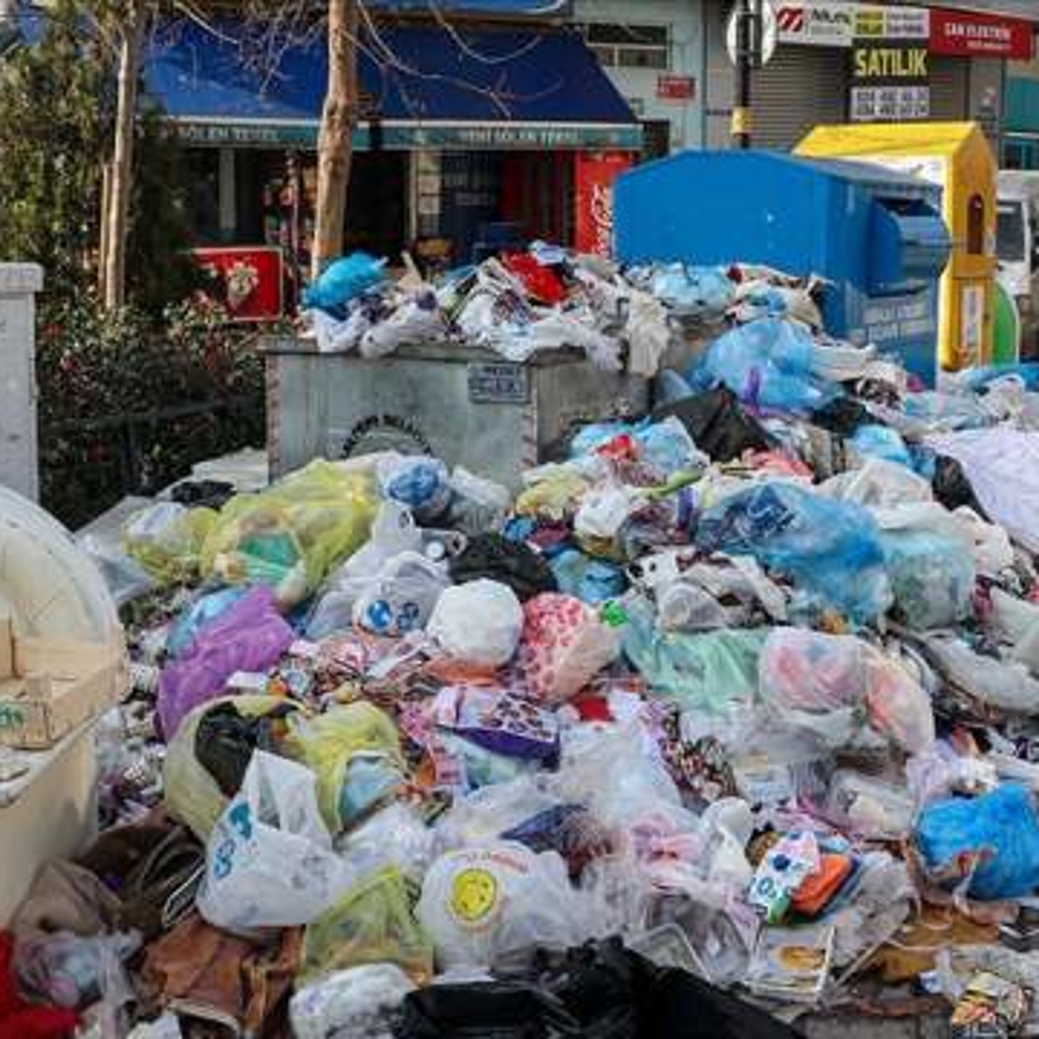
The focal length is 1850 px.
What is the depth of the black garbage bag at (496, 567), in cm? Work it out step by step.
Edge pixels: (449, 561), (557, 589)
Actual size: about 35.6 cm
Size in pixels = sqrt((557 - 449)^2 + (589 - 561)^2) = 112 px
Distance from the camera = focal length * actual size / size in pixels = 1850 * 35.6 / 112 = 588.0 cm
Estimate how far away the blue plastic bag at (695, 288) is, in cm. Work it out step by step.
Edge pixels: (649, 284), (732, 284)
Actual size: about 37.9 cm
Size in pixels = 732 - 649 = 83 px
Distance from the camera = focal length * actual size / size in pixels = 1850 * 37.9 / 83 = 844.8 cm
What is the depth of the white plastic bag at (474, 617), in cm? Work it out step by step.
Edge pixels: (426, 623), (524, 623)
Actual size: about 28.3 cm
Size in pixels = 524 - 426 = 98 px
Distance from the camera = focal length * actual size / size in pixels = 1850 * 28.3 / 98 = 534.2 cm
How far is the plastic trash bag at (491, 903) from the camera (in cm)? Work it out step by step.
Edge pixels: (415, 908), (584, 908)
Actual size: about 37.2 cm
Size in pixels = 584 - 415 = 169 px
Distance from the camera = focal length * actual size / size in pixels = 1850 * 37.2 / 169 = 407.2 cm
